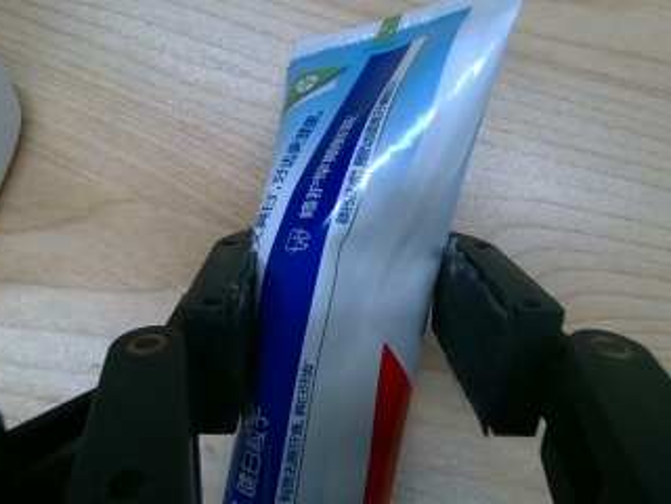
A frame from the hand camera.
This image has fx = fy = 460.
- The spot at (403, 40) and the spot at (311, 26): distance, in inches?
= 1.7
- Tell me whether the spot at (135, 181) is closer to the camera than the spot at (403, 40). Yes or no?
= no
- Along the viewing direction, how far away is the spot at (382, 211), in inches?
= 3.2
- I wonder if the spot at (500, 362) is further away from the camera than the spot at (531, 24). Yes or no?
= no
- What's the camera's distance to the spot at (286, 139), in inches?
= 3.6
